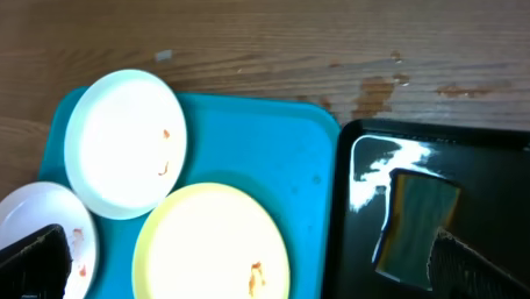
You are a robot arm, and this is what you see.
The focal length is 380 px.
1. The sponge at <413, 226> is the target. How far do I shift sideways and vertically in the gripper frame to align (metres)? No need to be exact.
Move the gripper 0.15 m to the right and 0.17 m down.
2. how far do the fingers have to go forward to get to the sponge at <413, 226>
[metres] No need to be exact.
0.19 m along the approach axis.
